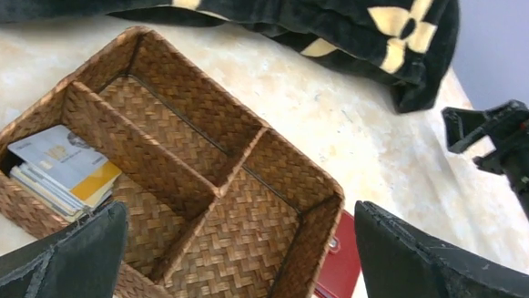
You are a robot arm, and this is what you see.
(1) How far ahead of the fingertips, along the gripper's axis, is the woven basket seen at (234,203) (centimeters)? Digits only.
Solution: 15.4
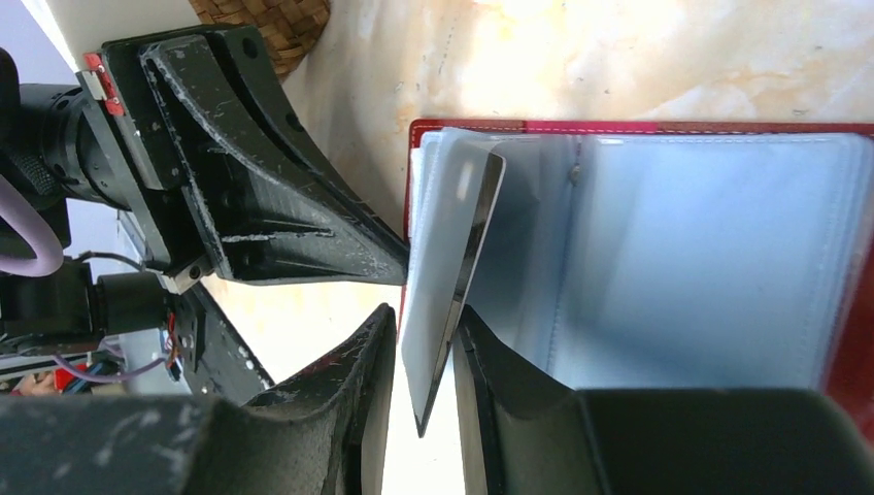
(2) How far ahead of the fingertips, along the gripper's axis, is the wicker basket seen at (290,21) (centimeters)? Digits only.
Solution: 15.6
